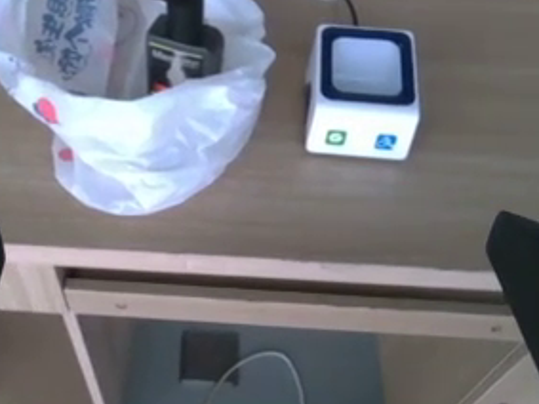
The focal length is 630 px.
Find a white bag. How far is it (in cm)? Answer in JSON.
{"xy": [143, 147], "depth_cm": 50.2}
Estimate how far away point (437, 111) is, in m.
0.64
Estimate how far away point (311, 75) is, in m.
0.61
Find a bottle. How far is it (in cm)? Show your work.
Pixel: (181, 40)
Endpoints: (147, 40), (223, 40)
Span in pixels = 223 - 147 = 76 px
Actual span ≈ 6.5 cm
Depth = focal length × actual span / span in pixels = 630 × 6.5 / 76 = 53.9 cm
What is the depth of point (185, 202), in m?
0.56
